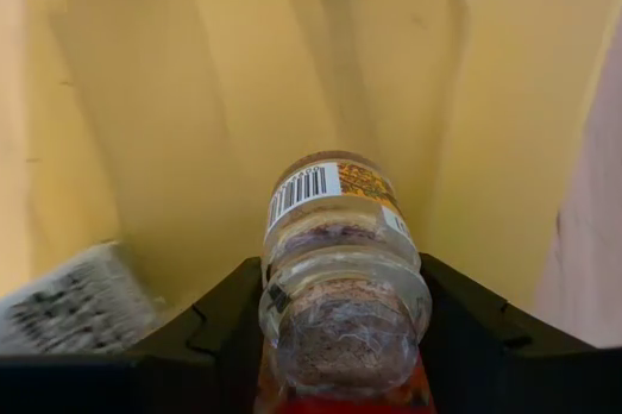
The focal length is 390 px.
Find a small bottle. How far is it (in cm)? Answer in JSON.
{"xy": [341, 273], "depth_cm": 7.7}
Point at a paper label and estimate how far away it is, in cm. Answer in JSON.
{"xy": [58, 308], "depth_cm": 11.3}
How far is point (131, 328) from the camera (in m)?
0.133
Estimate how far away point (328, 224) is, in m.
0.085
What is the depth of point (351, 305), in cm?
7.3
